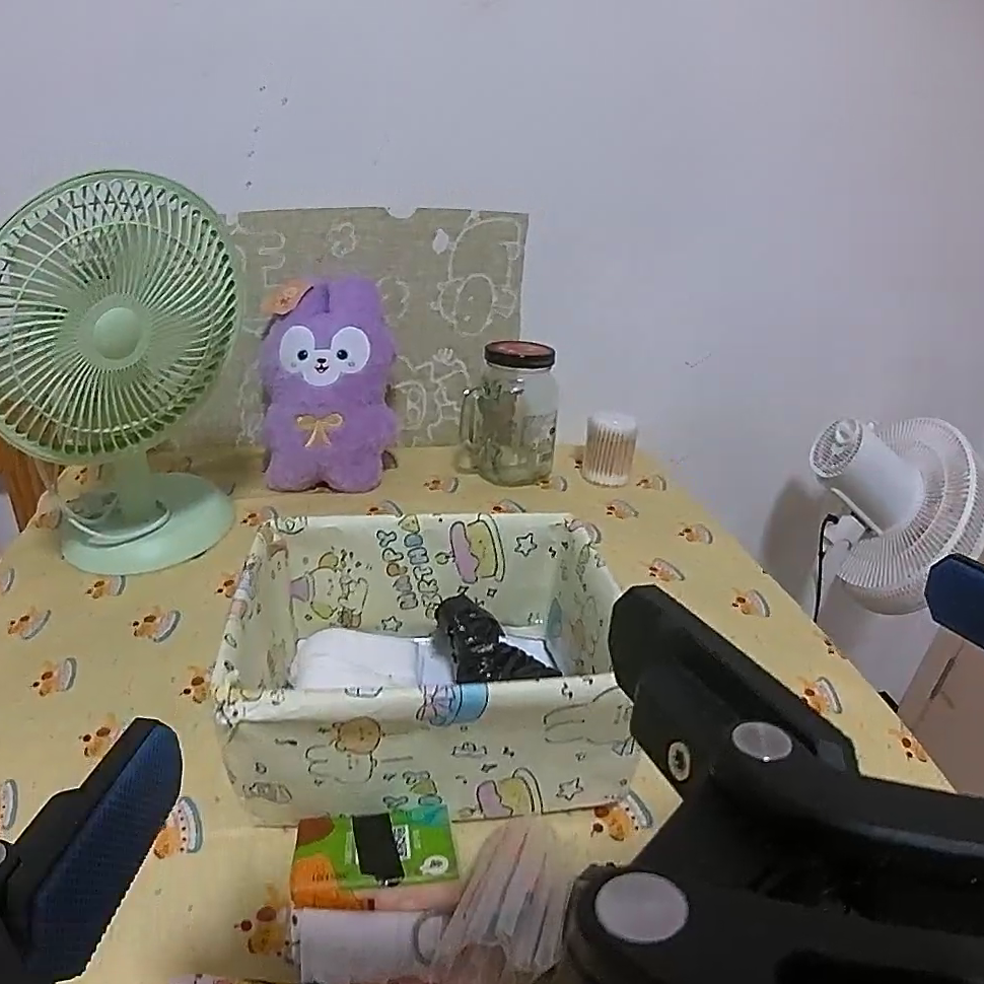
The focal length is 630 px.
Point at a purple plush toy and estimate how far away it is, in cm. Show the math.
Pixel: (328, 352)
Edges: (265, 385), (387, 383)
Span in pixels = √((387 - 265)² + (385 - 383)²) = 122 px
Actual span ≈ 12.3 cm
Depth = focal length × actual span / span in pixels = 630 × 12.3 / 122 = 63.5 cm
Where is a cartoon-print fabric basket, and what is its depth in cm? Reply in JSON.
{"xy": [514, 747], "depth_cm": 26.6}
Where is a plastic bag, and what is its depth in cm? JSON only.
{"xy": [503, 934], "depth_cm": 19.4}
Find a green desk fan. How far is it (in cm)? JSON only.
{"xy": [97, 325], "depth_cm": 34.5}
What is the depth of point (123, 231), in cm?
34.2
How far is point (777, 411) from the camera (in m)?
0.784
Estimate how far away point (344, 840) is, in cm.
25.5
